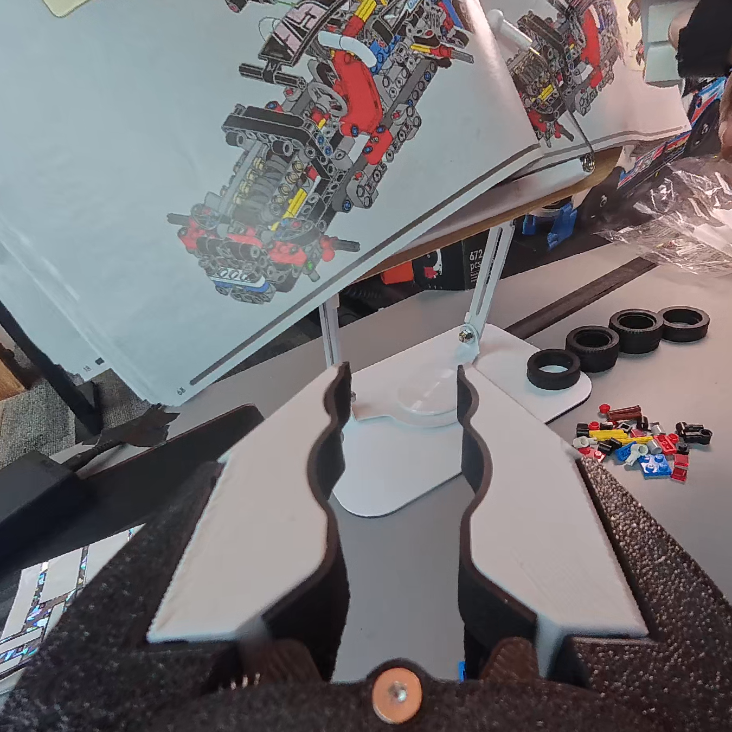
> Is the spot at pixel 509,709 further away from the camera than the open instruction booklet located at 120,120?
no
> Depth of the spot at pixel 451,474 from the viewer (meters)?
0.292 meters
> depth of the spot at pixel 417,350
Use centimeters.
43.6 centimeters
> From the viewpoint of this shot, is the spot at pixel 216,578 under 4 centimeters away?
no
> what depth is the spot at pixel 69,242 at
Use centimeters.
18.7 centimeters
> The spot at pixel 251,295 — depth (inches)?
7.4 inches
